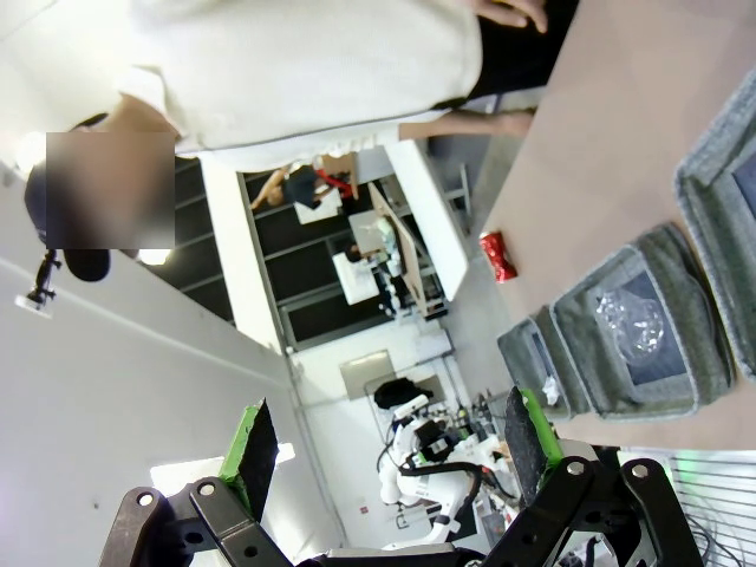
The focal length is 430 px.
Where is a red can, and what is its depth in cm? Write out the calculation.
Location: (491, 241)
Edge pixels: (488, 232), (507, 279)
Apparent size = √((507 − 488)² + (279 − 232)²) = 51 px
Actual size ≈ 12.0 cm
Distance = focal length × actual size ÷ apparent size = 430 × 12.0 ÷ 51 = 101.2 cm
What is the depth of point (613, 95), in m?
0.456
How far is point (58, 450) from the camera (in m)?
1.419
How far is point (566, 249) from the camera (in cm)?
73.2
